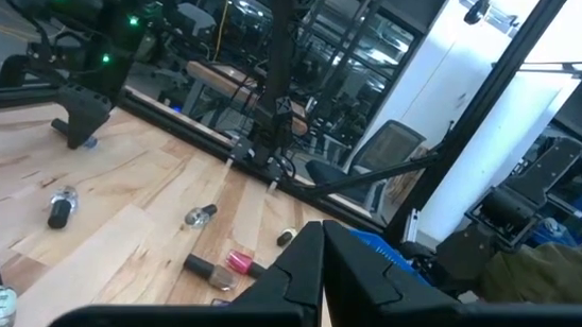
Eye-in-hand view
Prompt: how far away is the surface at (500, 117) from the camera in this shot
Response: About 4.19 m.

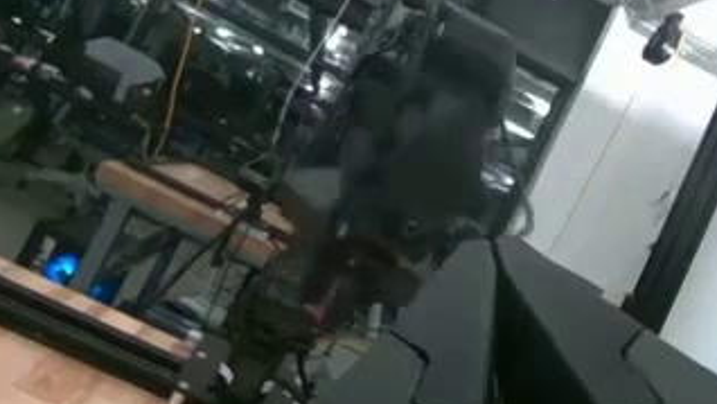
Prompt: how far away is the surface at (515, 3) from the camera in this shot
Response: About 5.10 m.

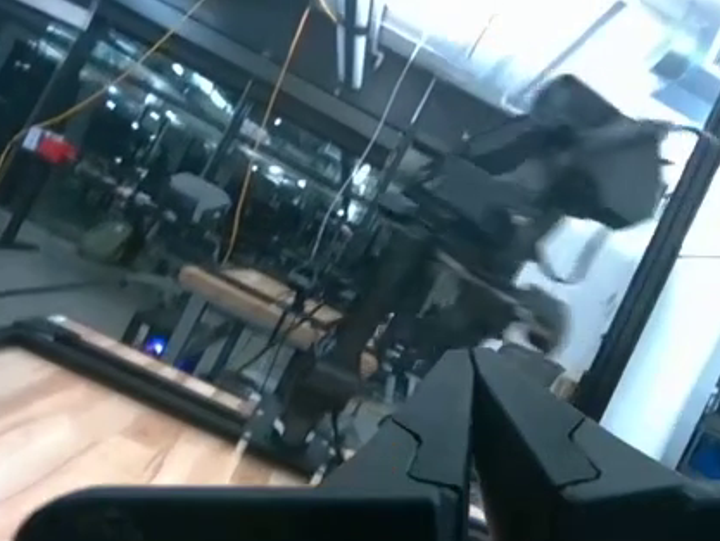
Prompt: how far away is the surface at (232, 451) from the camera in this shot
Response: About 0.74 m.

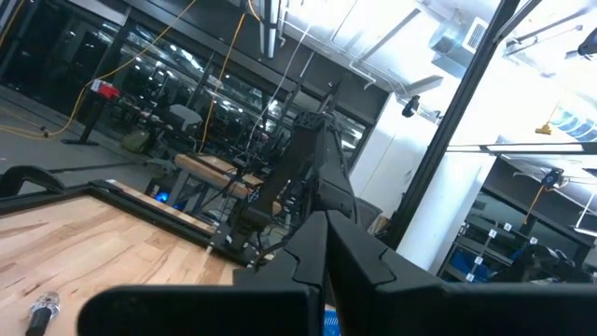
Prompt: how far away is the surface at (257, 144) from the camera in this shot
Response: About 4.73 m.

